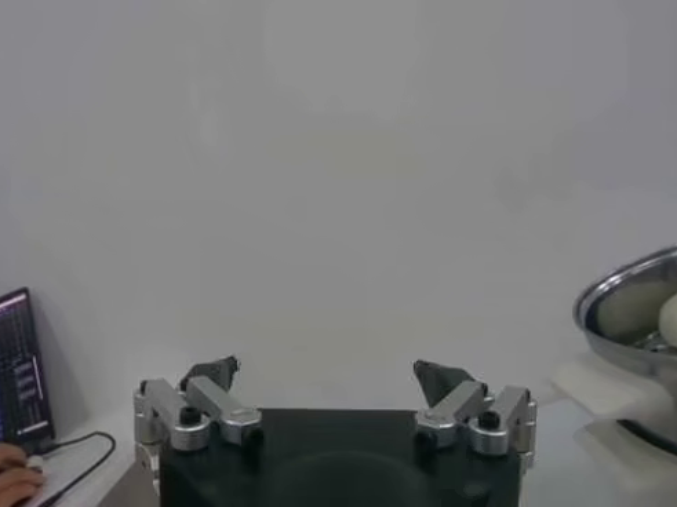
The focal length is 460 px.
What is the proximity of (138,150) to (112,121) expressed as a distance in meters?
0.063

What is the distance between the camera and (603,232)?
65.4 centimetres

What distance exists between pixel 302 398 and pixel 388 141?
415 millimetres

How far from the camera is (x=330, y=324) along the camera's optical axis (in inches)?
27.63

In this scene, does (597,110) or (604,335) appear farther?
(597,110)

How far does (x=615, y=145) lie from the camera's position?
63.6 centimetres

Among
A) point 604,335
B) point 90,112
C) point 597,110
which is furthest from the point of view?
point 90,112

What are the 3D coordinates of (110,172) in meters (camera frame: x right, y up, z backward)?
(-0.367, 0.130, -0.705)

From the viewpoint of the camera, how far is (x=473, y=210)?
66.8 cm

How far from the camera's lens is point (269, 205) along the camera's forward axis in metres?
0.692

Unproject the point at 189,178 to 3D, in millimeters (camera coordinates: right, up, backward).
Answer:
(-235, 118, -697)

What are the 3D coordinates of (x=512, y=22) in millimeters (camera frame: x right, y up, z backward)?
(233, 312, -626)

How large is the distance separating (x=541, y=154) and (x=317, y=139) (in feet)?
1.036

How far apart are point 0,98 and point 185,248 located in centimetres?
39.8

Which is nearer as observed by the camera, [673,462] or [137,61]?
[673,462]

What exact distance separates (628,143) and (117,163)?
74.7 centimetres

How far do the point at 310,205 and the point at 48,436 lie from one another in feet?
1.783

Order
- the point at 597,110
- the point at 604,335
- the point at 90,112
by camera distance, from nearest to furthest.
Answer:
1. the point at 604,335
2. the point at 597,110
3. the point at 90,112

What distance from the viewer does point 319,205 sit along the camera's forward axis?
68.6 centimetres

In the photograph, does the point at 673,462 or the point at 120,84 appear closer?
the point at 673,462

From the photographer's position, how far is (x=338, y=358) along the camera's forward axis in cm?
70.5

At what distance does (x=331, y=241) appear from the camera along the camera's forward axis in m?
0.690

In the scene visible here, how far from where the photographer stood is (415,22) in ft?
2.094
